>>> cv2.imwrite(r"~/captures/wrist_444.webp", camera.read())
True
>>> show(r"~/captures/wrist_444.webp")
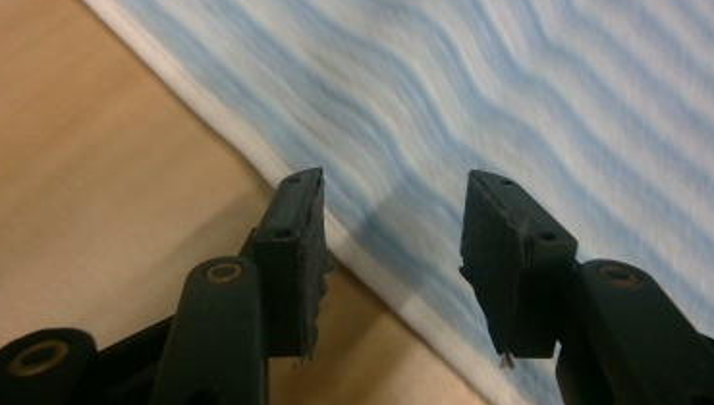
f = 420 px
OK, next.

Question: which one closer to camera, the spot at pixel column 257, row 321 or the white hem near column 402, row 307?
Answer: The spot at pixel column 257, row 321

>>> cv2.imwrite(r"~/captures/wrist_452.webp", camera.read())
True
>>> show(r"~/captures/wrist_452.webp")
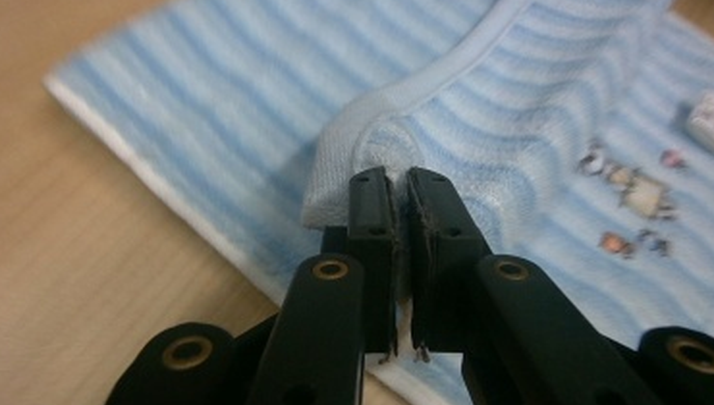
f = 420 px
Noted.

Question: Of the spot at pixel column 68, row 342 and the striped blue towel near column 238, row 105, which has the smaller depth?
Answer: The spot at pixel column 68, row 342

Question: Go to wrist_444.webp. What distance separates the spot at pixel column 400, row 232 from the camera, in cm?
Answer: ~13.0 cm

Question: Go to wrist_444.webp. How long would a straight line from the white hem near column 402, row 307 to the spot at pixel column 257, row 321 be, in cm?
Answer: ~7.1 cm

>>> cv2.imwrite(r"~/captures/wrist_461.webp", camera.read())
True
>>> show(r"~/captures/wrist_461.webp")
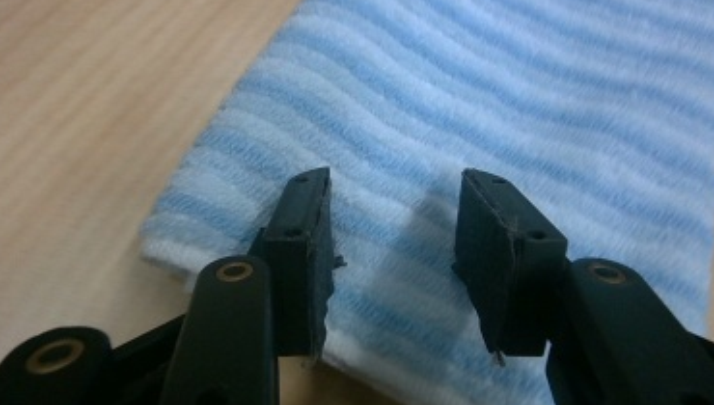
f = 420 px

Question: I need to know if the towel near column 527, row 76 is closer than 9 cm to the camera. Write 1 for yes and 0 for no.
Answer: 0

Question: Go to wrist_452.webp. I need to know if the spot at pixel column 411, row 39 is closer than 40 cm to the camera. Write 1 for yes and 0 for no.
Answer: 1

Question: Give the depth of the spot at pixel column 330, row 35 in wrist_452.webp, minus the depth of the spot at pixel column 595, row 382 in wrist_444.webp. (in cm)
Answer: 13.0 cm

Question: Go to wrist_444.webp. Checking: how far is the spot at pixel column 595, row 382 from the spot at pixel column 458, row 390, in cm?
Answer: ~6.4 cm

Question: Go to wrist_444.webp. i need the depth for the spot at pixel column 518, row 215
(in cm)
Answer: ~8.1 cm

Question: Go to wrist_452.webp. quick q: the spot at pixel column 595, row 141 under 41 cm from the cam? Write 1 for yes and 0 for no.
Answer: 1

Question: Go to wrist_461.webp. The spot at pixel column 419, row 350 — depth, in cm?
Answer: ~9.2 cm

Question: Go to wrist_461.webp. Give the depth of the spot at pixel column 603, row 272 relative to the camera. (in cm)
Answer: ~7.1 cm

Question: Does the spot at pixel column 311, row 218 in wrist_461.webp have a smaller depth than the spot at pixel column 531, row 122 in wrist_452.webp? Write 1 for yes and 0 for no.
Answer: 1

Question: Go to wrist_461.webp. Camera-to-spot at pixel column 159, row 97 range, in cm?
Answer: ~12.8 cm

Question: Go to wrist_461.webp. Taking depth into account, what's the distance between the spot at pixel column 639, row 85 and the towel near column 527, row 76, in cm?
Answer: ~3.9 cm

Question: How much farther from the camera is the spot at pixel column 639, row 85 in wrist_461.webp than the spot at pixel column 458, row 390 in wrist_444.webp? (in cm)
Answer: 2.1 cm

